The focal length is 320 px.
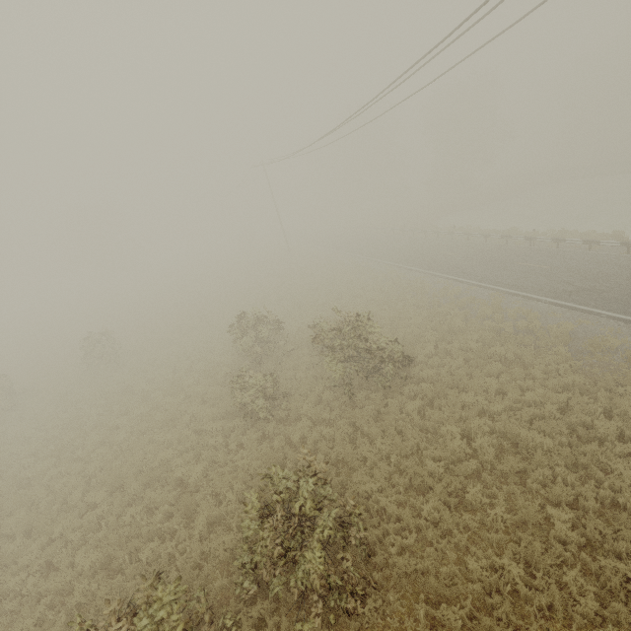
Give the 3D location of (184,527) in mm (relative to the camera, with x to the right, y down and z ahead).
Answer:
(-4008, 6519, 9680)

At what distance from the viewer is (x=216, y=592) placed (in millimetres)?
7836

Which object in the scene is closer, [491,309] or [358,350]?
[358,350]

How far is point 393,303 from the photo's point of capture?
20469mm

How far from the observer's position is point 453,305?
17.6 m

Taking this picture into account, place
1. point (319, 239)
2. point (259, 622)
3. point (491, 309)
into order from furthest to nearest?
point (319, 239) → point (491, 309) → point (259, 622)

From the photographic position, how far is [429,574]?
709cm

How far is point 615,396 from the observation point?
9.98 m

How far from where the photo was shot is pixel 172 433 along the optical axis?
13.6 m

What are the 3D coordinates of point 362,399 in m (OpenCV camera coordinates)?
(1.88, 3.39, 12.68)

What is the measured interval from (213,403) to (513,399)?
1257 centimetres

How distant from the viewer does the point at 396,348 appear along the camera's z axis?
1247cm

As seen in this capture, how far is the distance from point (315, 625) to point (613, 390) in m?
11.0

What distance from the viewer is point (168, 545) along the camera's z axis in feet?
29.4

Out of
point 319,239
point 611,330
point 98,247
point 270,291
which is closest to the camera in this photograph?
point 611,330

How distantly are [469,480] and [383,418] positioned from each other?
3135mm

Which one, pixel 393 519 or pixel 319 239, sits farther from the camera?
pixel 319 239

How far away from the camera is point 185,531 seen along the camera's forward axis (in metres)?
9.28

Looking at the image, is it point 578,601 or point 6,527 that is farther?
point 6,527
